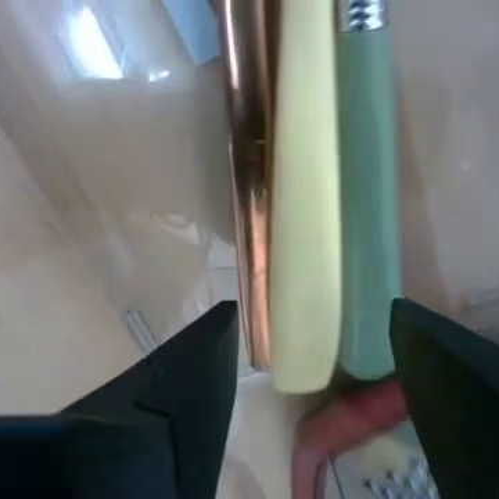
### What's the vertical misalignment between the gripper heading and the cream-coloured handle at [305, 214], seen in the wrist cam (cm)?
up: 2.4 centimetres

### The cream-coloured handle at [305, 214] sideways from the fingers: how far (cm)?
left: 0.4 centimetres

### how far forward along the gripper's axis is the cream-coloured handle at [305, 214] relative to the finger tips
Report lengths in cm.
about 1.1 centimetres

